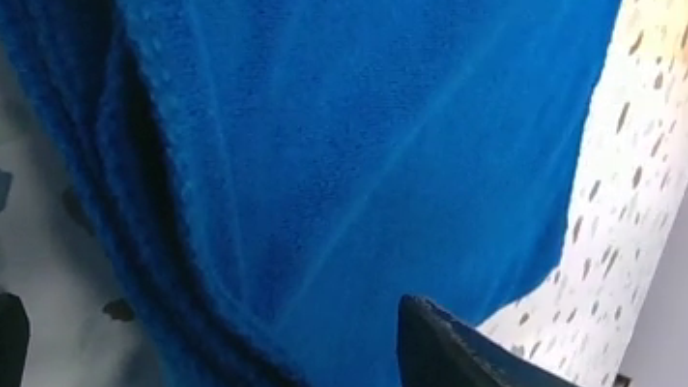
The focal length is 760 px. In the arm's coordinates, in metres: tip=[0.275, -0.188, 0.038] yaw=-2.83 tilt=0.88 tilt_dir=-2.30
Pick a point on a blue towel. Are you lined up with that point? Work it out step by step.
Blue towel: pixel (306, 74)
Where the gripper would land if lowered vertically: (206, 310)
Gap right in the picture ≈ 0.045 m
Gap up in the picture ≈ 0.035 m
Picture right, in the arm's axes = (cos(yaw), sin(yaw)) = (cos(-2.83), sin(-2.83)) = (-0.952, -0.307)
Picture up, in the arm's axes = (-sin(yaw), cos(yaw)) = (0.307, -0.952)
Move = gap right × picture right + gap up × picture up = 0.045 × (-0.952, -0.307) + 0.035 × (0.307, -0.952) = (-0.032, -0.047) m
Target = tip + move = (0.275, -0.188) + (-0.032, -0.047) = (0.243, -0.235) m
Length of the move = √((-0.032)² + (-0.047)²) = 0.057 m
Lined up (within 0.02 m)? 0.057 ≥ 0.02, so no
